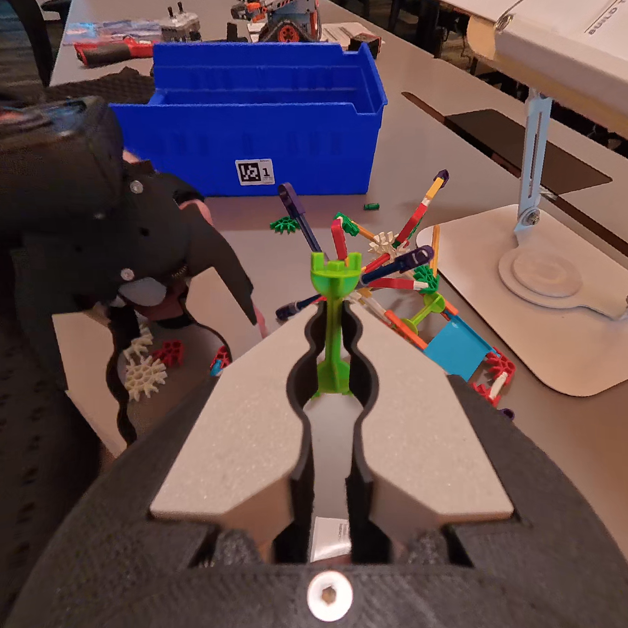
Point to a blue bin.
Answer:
(256, 123)

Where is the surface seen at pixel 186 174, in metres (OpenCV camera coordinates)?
(-0.141, -0.154, 0.441)

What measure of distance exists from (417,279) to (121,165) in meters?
0.202

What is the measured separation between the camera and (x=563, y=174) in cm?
48.5

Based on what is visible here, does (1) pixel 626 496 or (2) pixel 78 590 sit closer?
(2) pixel 78 590

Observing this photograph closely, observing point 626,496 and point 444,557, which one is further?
point 626,496

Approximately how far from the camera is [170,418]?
82 mm

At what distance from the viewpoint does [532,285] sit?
0.328 meters

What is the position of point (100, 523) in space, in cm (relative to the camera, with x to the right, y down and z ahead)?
(-3.5, 3.5, 6.1)

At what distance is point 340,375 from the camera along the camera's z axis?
0.145 metres

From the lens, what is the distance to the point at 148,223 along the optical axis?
195 millimetres

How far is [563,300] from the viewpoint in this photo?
0.318 meters

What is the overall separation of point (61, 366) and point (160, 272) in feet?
0.226

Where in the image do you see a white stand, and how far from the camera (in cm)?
[562, 295], 32.0 cm

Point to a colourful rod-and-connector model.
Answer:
(395, 276)

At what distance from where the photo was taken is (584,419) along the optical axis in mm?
248

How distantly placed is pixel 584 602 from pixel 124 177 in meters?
0.217

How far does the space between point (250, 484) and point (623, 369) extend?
1.071 feet

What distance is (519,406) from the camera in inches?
10.15
